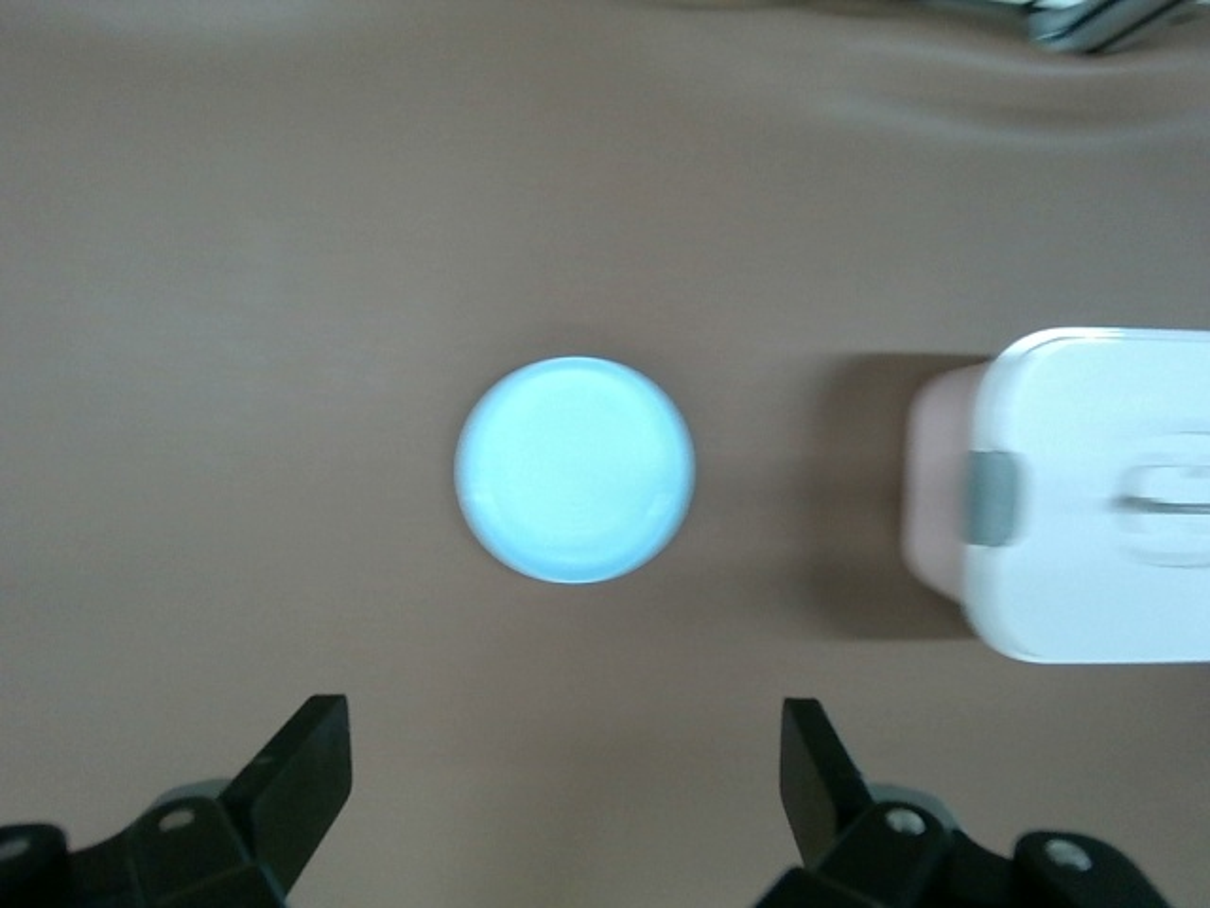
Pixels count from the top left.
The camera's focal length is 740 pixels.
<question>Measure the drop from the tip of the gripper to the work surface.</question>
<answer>To bring its tips level with the work surface, the hand must descend 45.8 centimetres.</answer>
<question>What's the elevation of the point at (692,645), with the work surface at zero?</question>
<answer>Relative to the work surface, the height of the point at (692,645) is 0.0 centimetres.</answer>
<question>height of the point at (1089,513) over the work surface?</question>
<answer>The point at (1089,513) is 15.6 centimetres above the work surface.</answer>
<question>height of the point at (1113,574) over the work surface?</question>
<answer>Relative to the work surface, the height of the point at (1113,574) is 15.4 centimetres.</answer>
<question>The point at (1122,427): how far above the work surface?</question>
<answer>Measured up from the work surface, the point at (1122,427) is at 15.6 centimetres.</answer>
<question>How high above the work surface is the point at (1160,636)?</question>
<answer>Relative to the work surface, the height of the point at (1160,636) is 15.0 centimetres.</answer>
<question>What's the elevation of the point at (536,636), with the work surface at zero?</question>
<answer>Relative to the work surface, the height of the point at (536,636) is 0.0 centimetres.</answer>
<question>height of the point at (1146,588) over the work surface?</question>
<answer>Measured up from the work surface, the point at (1146,588) is at 15.3 centimetres.</answer>
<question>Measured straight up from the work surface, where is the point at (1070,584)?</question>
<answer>Relative to the work surface, the height of the point at (1070,584) is 15.6 centimetres.</answer>
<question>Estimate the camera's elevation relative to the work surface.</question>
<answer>The lens's height over the work surface is 61.7 centimetres.</answer>
